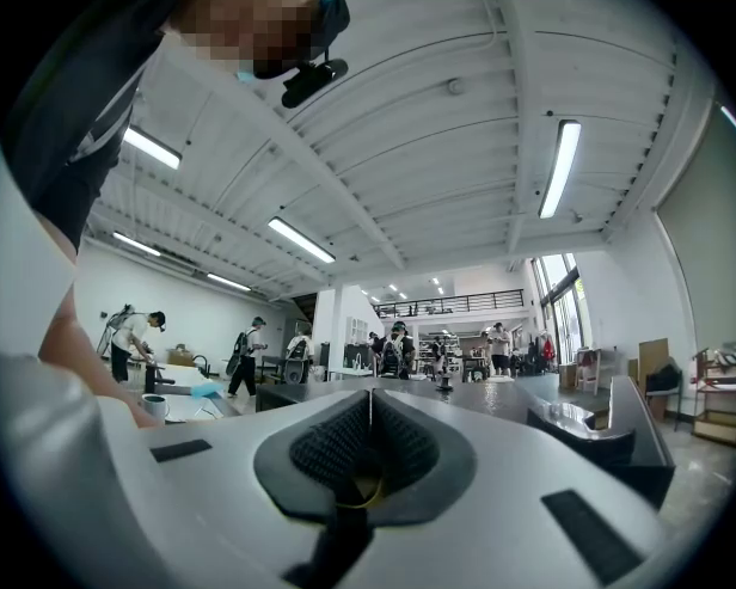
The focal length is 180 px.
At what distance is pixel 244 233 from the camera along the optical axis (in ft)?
8.850

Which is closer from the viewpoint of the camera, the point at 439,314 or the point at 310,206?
the point at 310,206

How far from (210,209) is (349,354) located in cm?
380.5

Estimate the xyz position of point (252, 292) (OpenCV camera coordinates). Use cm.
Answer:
(-336.2, -8.2, 477.8)

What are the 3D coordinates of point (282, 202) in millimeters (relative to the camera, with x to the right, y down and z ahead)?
(-1146, -1238, 2160)

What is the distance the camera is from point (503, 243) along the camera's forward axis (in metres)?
2.618

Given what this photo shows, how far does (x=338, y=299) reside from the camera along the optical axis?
4.069 m

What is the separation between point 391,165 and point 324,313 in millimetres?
3619

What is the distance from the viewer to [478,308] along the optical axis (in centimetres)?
491.0

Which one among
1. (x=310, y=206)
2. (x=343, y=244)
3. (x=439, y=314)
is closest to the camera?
(x=310, y=206)

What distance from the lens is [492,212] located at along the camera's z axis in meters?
2.041

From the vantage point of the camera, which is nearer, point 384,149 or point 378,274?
point 384,149

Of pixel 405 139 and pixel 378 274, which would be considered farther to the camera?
pixel 378 274

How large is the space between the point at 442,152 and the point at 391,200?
832 millimetres

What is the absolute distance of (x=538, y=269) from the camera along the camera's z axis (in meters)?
4.108

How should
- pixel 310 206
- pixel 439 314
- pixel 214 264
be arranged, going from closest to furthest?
pixel 310 206 → pixel 214 264 → pixel 439 314

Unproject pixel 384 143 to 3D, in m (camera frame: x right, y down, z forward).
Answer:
(0.146, -1.422, 1.422)

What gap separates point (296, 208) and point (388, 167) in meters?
1.347

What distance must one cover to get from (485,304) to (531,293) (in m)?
1.439

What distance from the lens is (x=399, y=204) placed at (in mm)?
2169

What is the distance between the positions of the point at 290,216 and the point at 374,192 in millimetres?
1276

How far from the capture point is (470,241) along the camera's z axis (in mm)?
2741

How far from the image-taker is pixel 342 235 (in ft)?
9.366
